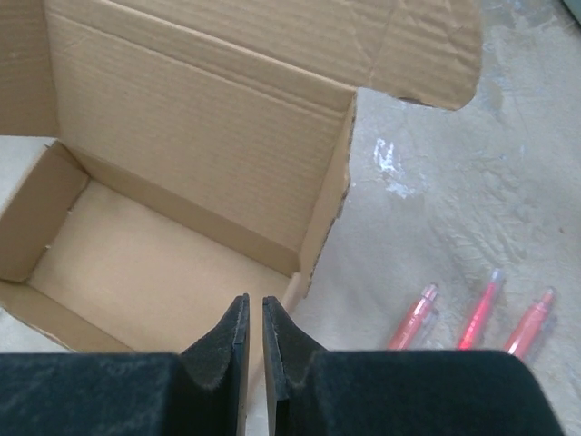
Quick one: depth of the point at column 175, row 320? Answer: about 25.3 cm
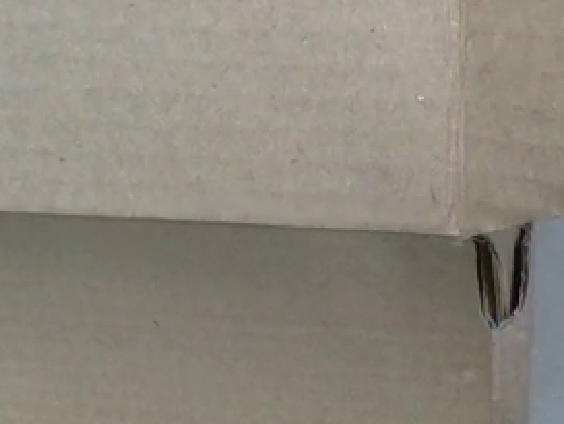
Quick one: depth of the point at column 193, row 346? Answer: about 20.0 cm
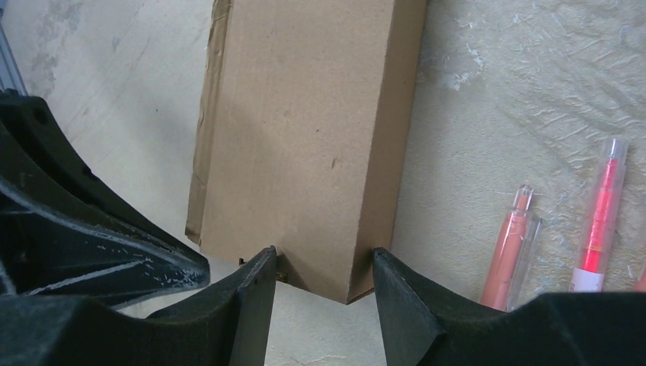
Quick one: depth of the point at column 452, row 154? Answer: about 16.7 cm
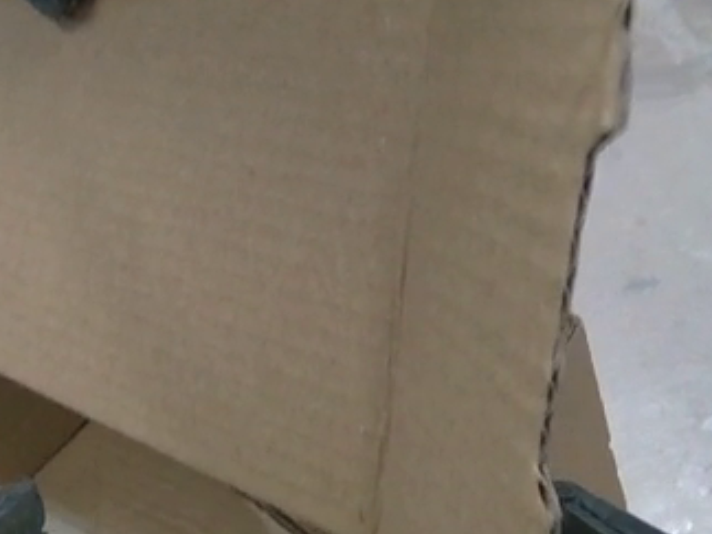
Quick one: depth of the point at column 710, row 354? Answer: about 27.6 cm
